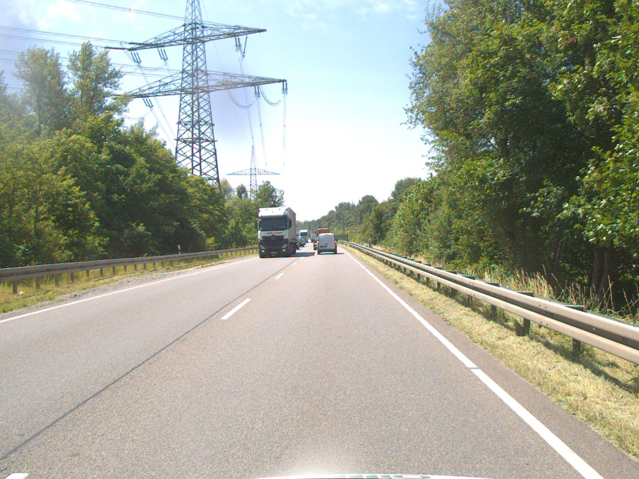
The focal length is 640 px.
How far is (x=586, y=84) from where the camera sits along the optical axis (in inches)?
569

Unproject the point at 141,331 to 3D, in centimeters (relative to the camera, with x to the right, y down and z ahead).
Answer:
(-285, 141, 1047)

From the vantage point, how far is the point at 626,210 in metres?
12.1

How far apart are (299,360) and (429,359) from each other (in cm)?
166

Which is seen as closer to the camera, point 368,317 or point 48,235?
point 368,317

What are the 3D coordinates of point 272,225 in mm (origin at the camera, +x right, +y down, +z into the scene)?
(-3955, -1122, 55086)

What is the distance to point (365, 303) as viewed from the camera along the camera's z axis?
14.9 metres

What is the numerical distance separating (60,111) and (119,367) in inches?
1945

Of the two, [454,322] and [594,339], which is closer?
[594,339]

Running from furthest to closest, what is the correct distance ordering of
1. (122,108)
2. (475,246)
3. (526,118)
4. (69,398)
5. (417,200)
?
(122,108) → (417,200) → (475,246) → (526,118) → (69,398)

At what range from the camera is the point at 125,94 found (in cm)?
5855

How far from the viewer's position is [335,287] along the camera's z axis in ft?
64.5

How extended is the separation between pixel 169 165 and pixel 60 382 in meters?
59.8

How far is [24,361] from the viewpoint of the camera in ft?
26.2

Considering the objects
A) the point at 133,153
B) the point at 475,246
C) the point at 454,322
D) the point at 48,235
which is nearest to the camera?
the point at 454,322

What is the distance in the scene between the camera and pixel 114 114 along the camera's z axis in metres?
58.8

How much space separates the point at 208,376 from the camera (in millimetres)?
7131

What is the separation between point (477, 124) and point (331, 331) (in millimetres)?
11517

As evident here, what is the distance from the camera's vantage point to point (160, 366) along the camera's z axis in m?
7.68

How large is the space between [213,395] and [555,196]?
42.2 ft

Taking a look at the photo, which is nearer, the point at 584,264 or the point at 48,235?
the point at 584,264

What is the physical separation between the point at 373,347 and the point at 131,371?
3289mm

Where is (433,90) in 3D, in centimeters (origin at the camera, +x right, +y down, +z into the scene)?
(387, -482, 2172)
